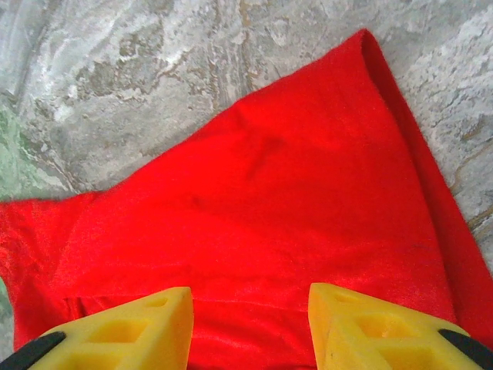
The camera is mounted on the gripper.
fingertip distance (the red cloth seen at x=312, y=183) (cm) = 8
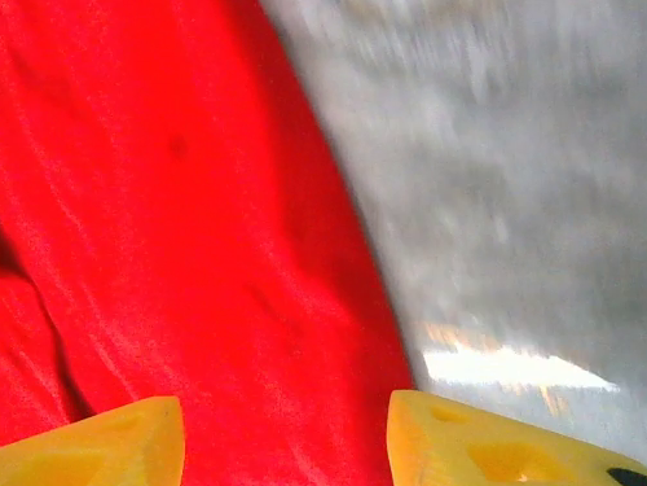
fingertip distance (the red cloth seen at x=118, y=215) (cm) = 10
